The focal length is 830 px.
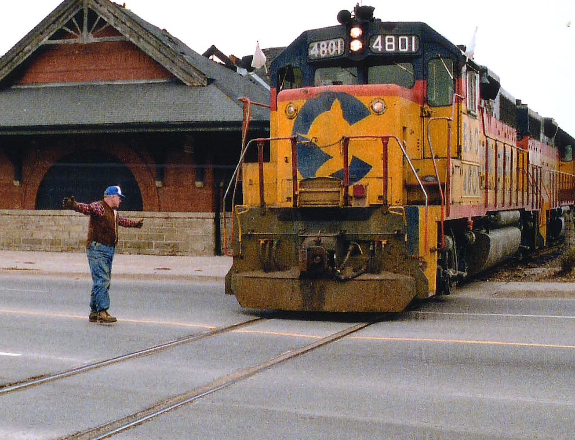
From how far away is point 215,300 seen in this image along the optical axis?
13.9m

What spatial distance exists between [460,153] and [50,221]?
15318 mm

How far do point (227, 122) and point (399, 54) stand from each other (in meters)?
9.50

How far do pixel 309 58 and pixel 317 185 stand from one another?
84.5 inches

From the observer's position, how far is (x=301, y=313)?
12477 mm

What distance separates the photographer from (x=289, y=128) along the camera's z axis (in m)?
12.2

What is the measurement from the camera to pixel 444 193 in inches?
462

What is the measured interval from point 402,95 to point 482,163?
3.19m

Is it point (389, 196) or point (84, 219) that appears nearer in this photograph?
point (389, 196)

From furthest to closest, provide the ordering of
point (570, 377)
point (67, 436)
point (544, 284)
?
point (544, 284) → point (570, 377) → point (67, 436)

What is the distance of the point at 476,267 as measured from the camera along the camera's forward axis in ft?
48.3

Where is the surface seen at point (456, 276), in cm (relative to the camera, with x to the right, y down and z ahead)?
(273, 90, 1363)

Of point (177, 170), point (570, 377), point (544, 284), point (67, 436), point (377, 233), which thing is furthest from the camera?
point (177, 170)

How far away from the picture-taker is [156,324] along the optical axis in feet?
36.9

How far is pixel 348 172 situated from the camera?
449 inches

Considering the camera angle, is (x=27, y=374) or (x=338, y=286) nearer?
(x=27, y=374)

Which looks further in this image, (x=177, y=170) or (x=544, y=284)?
(x=177, y=170)

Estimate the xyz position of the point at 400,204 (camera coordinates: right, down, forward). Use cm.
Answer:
(155, -22, 1152)

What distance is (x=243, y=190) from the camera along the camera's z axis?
40.7ft

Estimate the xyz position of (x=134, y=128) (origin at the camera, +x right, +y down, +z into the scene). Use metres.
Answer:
(-4.07, -2.42, 21.85)

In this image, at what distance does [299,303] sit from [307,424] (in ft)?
16.0

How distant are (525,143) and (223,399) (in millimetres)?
13952

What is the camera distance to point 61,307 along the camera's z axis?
12862 millimetres
